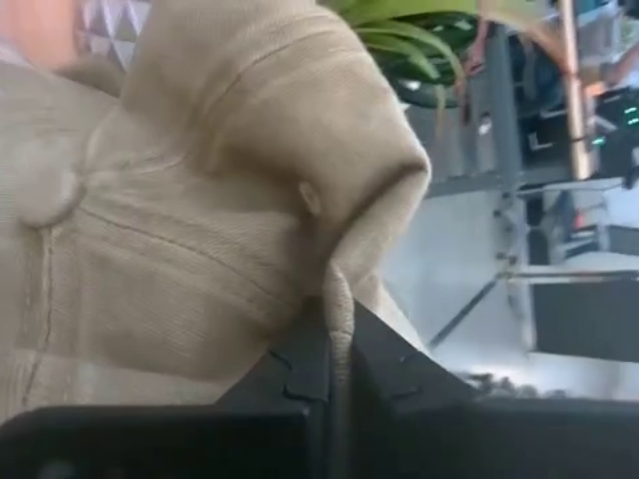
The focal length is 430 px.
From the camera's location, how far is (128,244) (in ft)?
0.389

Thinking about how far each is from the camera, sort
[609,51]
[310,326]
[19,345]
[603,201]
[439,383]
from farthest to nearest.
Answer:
[603,201], [609,51], [19,345], [310,326], [439,383]

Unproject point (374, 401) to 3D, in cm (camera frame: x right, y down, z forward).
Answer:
(0.9, 2.5, 6.9)

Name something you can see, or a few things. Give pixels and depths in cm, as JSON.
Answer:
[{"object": "beige cloth", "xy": [132, 226], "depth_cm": 12.0}]

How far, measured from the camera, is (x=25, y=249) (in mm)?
114

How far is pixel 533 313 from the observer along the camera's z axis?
3.059 metres

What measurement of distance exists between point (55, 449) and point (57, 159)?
0.116 meters

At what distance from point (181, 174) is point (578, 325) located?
10.987ft

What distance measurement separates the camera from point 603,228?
2.608 meters

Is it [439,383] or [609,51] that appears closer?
[439,383]

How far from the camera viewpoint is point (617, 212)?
8.564 ft

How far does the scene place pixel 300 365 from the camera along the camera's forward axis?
6.9 cm

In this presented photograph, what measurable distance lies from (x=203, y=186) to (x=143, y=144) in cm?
2.5

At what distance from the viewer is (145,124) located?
0.437ft

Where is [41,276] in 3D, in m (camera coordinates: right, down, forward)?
(-0.076, 0.010, 0.113)

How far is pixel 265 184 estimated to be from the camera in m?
0.125

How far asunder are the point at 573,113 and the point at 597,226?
1004mm

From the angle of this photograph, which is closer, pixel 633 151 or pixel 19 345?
pixel 19 345
